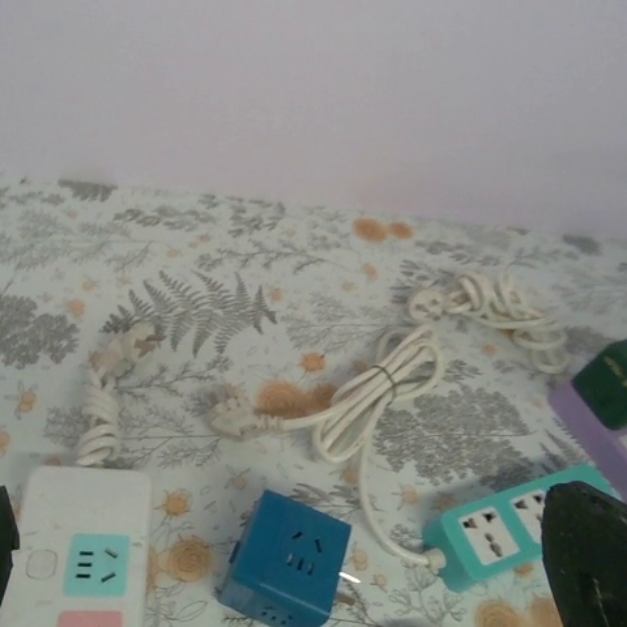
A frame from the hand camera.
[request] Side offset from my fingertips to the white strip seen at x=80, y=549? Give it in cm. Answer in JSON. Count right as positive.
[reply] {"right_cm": -11.2}
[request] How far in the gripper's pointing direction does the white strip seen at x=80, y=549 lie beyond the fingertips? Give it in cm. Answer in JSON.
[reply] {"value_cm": 16.8}
